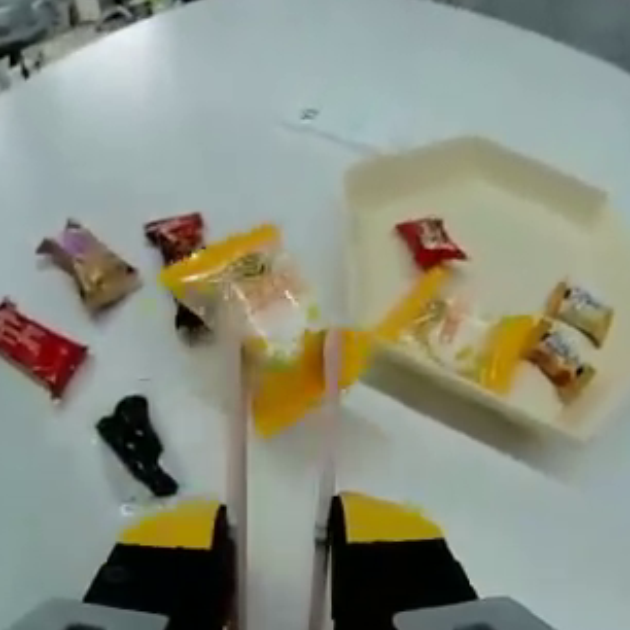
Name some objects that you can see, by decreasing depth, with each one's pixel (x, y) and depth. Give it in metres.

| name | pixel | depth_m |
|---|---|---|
| red candy packet | [176, 237] | 0.252 |
| purple brown candy packet | [103, 278] | 0.234 |
| red candy packet | [429, 241] | 0.232 |

